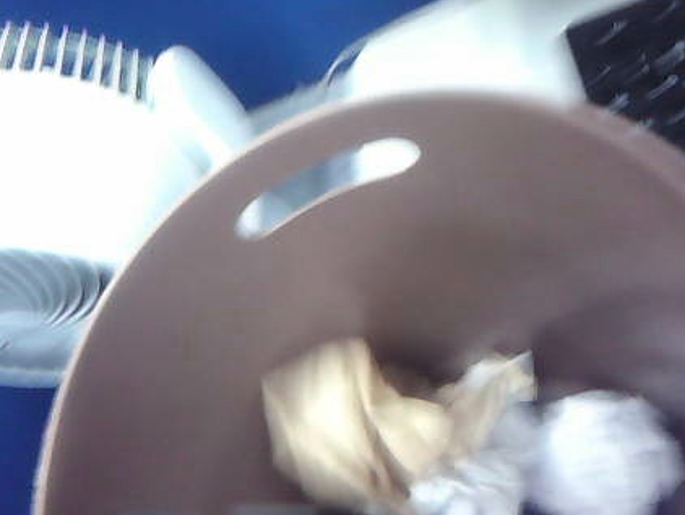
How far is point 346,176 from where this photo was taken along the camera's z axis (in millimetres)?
535

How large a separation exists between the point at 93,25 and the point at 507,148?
0.44 metres

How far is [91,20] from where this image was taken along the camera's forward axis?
0.55 metres

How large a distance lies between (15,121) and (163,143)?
7.4cm

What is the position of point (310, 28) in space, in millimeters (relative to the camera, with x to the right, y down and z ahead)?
(-25, -184, 583)

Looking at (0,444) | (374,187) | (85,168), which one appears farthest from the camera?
(0,444)

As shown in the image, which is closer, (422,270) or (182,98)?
(422,270)

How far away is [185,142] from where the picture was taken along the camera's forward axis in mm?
394

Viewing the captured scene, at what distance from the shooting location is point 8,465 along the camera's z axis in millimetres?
506

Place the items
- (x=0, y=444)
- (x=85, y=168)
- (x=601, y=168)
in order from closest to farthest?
(x=601, y=168) → (x=85, y=168) → (x=0, y=444)

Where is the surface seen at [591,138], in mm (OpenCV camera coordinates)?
(64, -31, 195)

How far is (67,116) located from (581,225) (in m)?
0.26

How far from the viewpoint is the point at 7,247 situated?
1.128 feet

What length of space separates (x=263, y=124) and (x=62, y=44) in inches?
9.90

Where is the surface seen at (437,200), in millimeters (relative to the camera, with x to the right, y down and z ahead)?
(33, -20, 259)

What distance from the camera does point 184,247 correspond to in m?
0.24

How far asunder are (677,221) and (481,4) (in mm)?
384

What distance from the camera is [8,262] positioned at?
355 mm

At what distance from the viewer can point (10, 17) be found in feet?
1.76

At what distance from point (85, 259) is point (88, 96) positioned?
0.09 meters

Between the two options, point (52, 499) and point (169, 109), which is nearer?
point (52, 499)

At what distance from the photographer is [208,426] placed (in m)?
0.29
